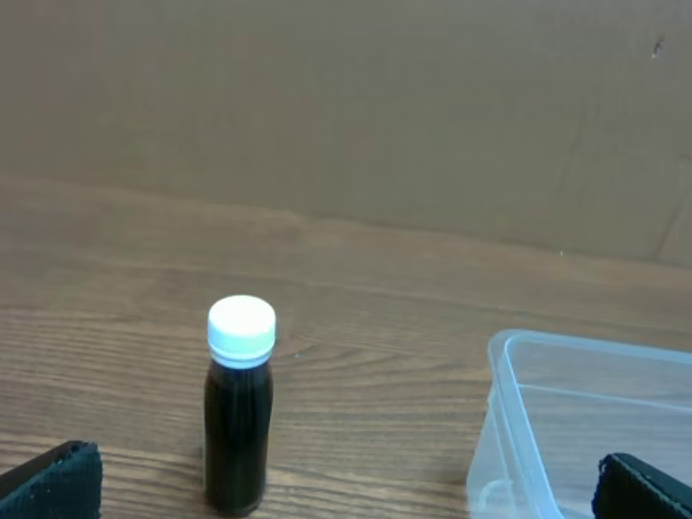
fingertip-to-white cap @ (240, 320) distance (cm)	14.0
